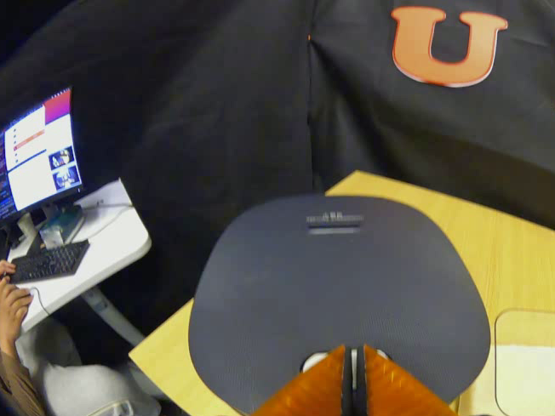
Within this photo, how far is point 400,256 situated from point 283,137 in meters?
0.735

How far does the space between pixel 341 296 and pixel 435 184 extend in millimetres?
595

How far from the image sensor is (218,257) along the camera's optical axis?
0.194 metres

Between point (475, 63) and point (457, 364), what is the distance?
0.648 m

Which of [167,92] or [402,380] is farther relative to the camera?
[167,92]

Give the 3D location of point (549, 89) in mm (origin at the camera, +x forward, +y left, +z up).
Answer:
(284, -502, 315)

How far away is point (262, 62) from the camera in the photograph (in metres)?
0.703

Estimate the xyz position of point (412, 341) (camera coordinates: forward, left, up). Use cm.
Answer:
(11.7, -7.0, -8.4)

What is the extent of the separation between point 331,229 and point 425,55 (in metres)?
0.596

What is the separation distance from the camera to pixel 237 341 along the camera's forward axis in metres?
0.134

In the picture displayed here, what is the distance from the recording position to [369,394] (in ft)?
0.248

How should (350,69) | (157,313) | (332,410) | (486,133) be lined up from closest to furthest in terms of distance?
(332,410) → (486,133) → (350,69) → (157,313)

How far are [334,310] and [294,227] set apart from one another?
86 mm

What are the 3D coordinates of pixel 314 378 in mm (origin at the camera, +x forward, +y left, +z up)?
(92, -10, -81)

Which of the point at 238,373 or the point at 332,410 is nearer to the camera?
the point at 332,410

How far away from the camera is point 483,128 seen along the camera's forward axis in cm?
44.6

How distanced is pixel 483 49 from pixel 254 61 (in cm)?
60.2

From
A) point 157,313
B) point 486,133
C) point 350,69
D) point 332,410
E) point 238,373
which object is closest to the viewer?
point 332,410

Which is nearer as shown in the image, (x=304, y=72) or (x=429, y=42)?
(x=429, y=42)

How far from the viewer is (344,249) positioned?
18.5cm

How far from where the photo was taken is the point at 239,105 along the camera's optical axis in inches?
29.97

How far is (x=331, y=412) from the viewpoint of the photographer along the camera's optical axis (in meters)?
0.066

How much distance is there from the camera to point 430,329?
0.120 m
